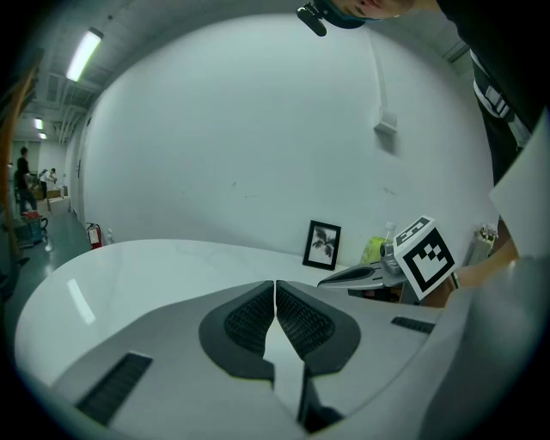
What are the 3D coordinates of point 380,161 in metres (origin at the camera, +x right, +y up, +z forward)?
(0.410, 0.211, 0.398)

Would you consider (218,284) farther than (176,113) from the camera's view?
No

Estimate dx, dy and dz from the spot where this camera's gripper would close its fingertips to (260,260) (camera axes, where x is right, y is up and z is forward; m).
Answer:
(-0.049, -0.091, 0.293)

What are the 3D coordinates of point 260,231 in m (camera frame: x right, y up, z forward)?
(-0.049, -0.060, 0.491)

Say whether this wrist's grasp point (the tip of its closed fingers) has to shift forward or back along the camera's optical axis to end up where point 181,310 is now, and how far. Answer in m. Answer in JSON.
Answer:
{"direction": "back", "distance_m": 0.060}

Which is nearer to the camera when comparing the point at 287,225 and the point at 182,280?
the point at 182,280

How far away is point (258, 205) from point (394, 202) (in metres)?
0.551

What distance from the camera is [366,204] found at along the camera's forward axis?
0.430 m

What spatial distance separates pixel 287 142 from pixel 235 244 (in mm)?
439

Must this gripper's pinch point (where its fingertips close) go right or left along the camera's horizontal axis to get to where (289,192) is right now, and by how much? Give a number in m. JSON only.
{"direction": "right", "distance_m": 0.047}

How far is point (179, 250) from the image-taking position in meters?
0.344

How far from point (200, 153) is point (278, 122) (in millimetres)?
335

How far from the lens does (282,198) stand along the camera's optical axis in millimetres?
463

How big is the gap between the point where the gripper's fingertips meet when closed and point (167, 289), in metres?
0.263

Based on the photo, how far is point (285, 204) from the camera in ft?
1.528

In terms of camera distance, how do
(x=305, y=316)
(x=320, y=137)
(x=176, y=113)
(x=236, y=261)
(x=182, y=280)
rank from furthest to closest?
(x=176, y=113) > (x=320, y=137) > (x=236, y=261) > (x=182, y=280) > (x=305, y=316)

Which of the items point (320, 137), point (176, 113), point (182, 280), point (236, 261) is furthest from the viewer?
point (176, 113)

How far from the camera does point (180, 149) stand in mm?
480

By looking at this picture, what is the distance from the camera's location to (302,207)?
46.0cm

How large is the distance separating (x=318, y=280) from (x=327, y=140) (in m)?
0.471

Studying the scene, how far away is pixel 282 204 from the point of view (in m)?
0.467

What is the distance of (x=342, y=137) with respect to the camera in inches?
15.86

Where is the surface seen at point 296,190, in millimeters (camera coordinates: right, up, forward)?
(82, 91, 453)

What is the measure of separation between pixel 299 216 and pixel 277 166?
0.644 ft

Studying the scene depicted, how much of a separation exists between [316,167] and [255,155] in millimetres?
224

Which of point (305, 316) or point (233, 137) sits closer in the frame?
point (305, 316)

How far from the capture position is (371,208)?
430mm
